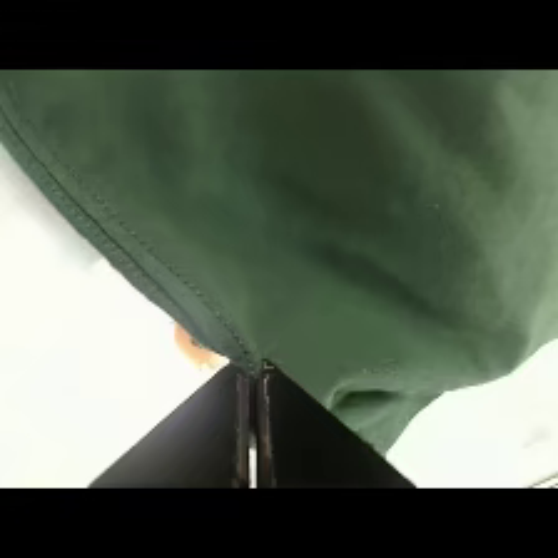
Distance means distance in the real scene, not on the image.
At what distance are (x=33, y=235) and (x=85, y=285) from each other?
0.025 meters

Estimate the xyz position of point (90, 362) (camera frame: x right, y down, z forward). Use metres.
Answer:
(-0.061, 0.027, 0.215)

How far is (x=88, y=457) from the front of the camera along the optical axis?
23.2 cm

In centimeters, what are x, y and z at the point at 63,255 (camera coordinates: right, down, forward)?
(-6.3, -1.1, 19.1)

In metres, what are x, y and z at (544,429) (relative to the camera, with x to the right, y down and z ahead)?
(0.231, 0.115, 0.486)

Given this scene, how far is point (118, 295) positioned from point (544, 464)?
45.9cm

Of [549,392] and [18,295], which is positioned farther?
[549,392]

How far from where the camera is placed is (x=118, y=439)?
236 millimetres

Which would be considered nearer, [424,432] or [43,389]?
[43,389]

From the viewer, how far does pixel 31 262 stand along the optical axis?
0.186m

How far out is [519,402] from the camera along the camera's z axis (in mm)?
437

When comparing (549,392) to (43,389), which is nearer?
(43,389)

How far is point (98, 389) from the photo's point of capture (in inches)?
8.73

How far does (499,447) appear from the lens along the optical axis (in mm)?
455

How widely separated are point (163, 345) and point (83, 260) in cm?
5.0

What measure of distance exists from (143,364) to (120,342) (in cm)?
1.5

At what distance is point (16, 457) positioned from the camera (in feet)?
0.706

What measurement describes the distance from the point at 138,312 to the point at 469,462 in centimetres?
31.7

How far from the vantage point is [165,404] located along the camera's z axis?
0.241 metres

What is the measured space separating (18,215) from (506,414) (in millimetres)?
378

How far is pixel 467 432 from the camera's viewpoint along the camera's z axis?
41.3 cm
